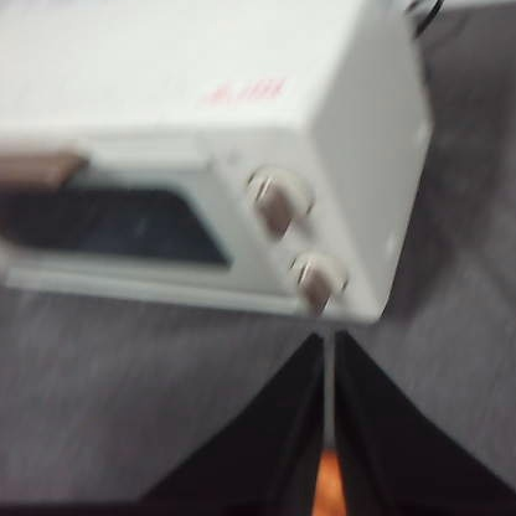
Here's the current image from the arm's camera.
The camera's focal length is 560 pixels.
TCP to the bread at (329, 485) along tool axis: 5.3 in
